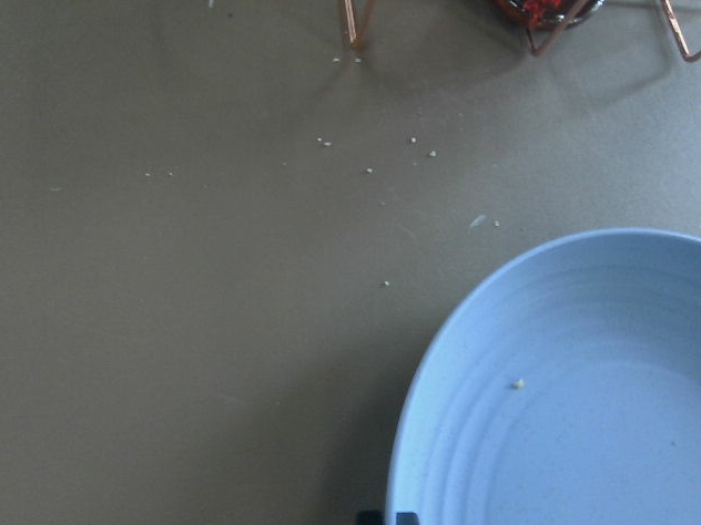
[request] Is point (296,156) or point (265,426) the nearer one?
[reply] point (265,426)
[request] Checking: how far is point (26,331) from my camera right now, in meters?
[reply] 0.171
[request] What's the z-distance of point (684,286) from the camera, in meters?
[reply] 0.195
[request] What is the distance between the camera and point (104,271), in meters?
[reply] 0.181
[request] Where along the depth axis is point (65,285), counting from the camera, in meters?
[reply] 0.178
